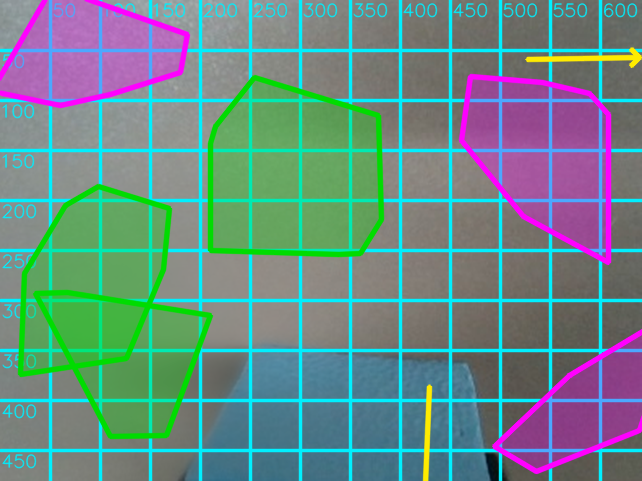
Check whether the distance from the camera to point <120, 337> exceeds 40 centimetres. no
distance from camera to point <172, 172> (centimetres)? 15.4 centimetres
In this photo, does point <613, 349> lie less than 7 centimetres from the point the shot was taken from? no
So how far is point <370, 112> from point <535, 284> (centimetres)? 5.8 centimetres
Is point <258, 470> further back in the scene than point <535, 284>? no
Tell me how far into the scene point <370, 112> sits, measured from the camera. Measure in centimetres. 14.5 centimetres
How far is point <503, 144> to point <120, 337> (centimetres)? 10.8 centimetres
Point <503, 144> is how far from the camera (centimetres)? 14.3 centimetres
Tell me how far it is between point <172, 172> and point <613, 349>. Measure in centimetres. 11.8 centimetres
